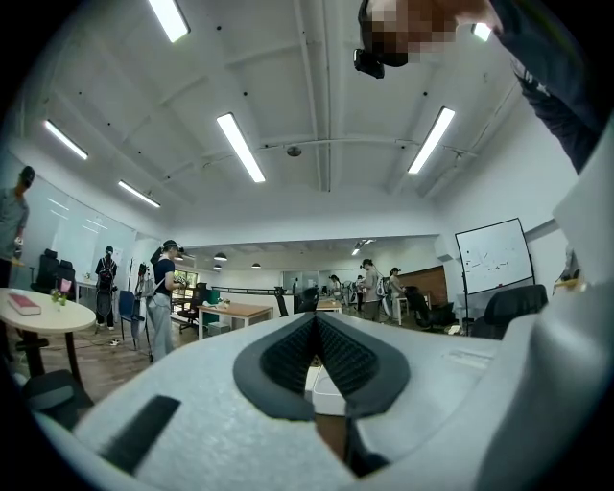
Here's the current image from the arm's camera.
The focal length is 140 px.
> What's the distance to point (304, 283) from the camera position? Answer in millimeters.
Depth: 5562 millimeters.
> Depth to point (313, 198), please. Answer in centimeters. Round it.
Roughly 349 centimeters.
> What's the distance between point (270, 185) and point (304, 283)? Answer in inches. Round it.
Roughly 148 inches in a straight line.
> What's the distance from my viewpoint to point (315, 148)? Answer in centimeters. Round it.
Roughly 241 centimeters.
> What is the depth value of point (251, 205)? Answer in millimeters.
It's 3633 millimeters away.
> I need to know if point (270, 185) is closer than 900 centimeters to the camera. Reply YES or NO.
YES
